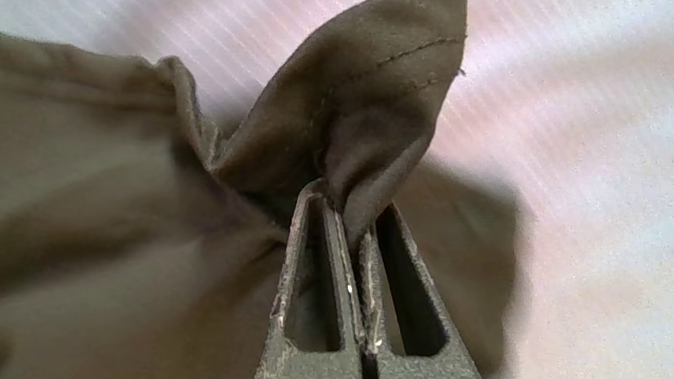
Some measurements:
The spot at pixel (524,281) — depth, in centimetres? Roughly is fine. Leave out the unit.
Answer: 30
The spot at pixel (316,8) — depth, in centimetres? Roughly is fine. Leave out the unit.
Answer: 26
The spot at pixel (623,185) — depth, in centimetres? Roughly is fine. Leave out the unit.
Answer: 31
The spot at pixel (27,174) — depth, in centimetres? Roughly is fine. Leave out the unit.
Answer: 21
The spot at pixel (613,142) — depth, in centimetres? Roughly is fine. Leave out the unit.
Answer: 30
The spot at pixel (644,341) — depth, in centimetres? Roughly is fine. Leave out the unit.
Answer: 32
